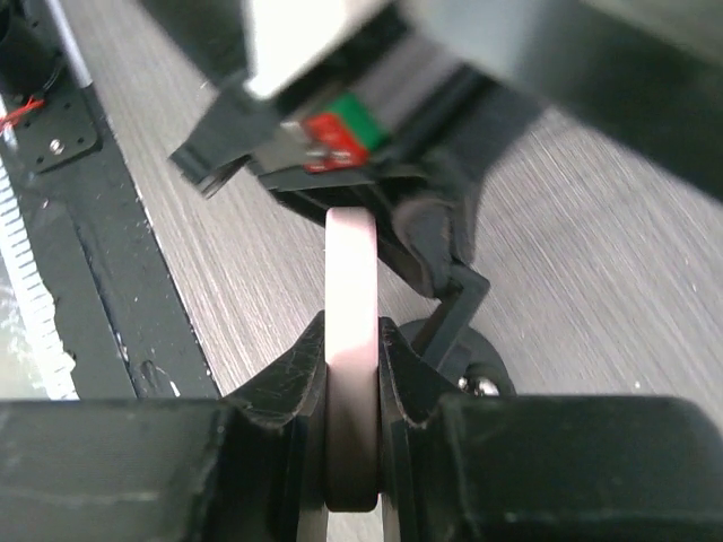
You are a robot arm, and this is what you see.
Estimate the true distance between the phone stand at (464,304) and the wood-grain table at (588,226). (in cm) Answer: Roughly 24.9 centimeters.
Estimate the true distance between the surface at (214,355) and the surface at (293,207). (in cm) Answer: Roughly 24.2 centimeters.
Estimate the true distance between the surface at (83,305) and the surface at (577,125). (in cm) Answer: Roughly 44.7 centimeters.
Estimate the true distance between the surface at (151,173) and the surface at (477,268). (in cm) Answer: Roughly 29.6 centimeters.
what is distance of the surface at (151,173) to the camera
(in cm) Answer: Roughly 39.3 centimeters.
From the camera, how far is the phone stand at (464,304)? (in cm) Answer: Roughly 16.3 centimeters.
